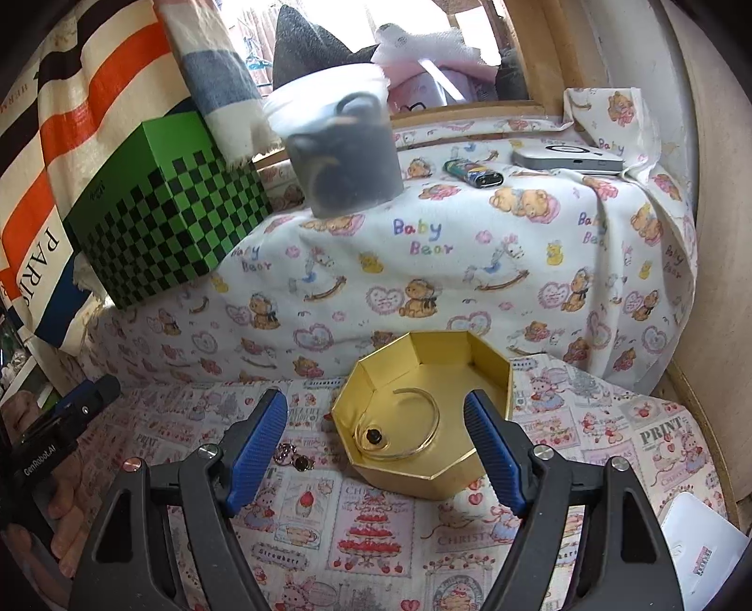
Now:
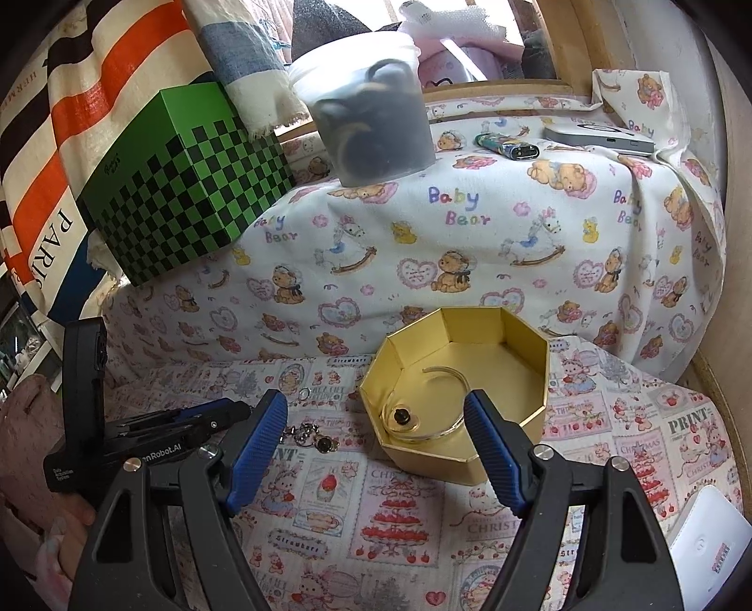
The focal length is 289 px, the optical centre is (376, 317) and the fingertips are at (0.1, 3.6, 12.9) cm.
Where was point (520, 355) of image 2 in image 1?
[487, 374]
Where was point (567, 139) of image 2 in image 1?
[534, 163]
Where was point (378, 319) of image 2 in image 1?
[350, 344]
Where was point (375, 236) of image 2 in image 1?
[344, 266]
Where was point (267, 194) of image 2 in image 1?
[244, 222]
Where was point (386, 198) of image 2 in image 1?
[353, 230]
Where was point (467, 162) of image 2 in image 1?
[433, 192]
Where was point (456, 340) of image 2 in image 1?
[425, 362]
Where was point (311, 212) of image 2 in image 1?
[284, 244]
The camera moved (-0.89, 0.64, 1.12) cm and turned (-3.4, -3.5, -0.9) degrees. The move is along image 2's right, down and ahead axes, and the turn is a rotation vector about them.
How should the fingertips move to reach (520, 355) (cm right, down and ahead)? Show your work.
Same point in image 1: (487, 374)
Lens distortion: too large to triangulate
Depth ≈ 20.0 cm
Right of the camera ≈ 11.0 cm
Down from the camera ≈ 2.9 cm
From the fingertips = (right, down, depth) - fingertips = (11.0, 2.9, 20.0) - (0.1, 3.6, 12.9) = (10.9, -0.7, 7.1) cm
Between the fingers? no
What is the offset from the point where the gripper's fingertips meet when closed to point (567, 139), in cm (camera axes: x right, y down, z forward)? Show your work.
Same point in image 1: (534, 163)
Lens distortion: too large to triangulate
Depth ≈ 14.9 cm
Right of the camera ≈ 14.2 cm
Down from the camera ≈ -13.2 cm
From the fingertips = (right, down, depth) - fingertips = (14.2, -13.2, 14.9) - (0.1, 3.6, 12.9) = (14.1, -16.8, 2.0) cm
Between the fingers? no
